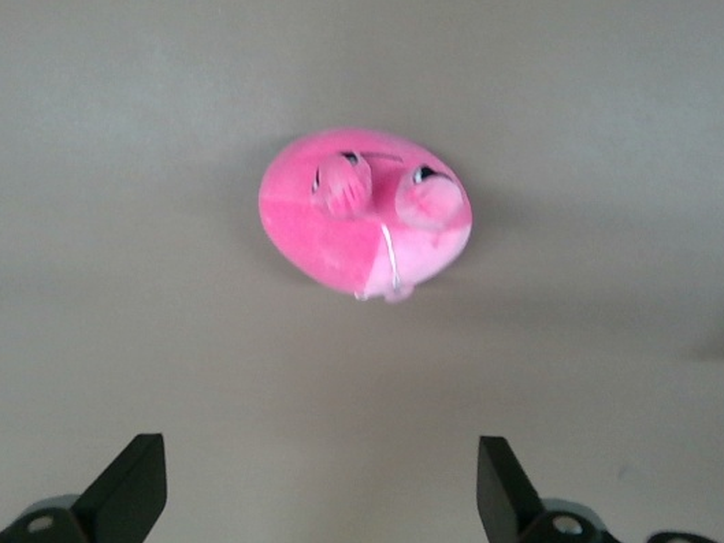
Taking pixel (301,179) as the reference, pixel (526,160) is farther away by 118 millimeters.
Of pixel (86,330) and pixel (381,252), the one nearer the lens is pixel (381,252).
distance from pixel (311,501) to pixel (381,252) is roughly 350 millimeters
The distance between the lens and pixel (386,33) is 511 millimeters.
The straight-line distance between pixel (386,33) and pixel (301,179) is 195 millimeters.
